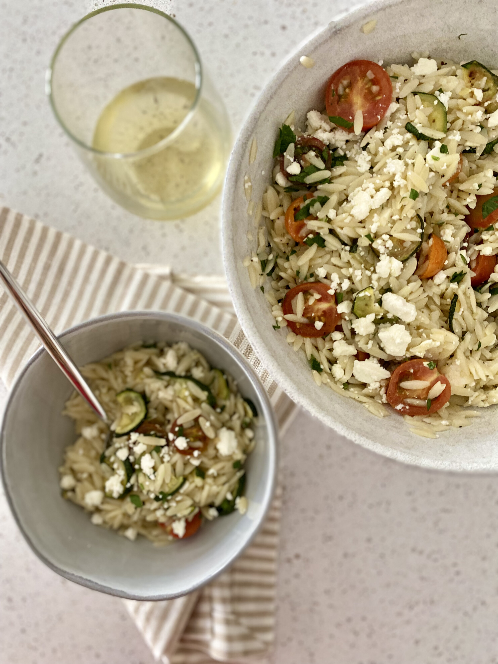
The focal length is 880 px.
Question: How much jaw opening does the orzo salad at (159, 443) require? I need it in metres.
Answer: 0.090 meters

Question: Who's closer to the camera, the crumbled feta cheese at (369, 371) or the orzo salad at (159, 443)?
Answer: The crumbled feta cheese

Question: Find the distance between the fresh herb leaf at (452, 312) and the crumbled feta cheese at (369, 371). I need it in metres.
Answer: 0.042 meters

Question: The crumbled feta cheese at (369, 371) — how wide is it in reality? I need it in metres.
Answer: 0.011 meters

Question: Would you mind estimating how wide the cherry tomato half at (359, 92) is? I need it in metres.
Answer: 0.027 meters

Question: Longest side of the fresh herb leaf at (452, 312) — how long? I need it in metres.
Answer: 0.016 meters

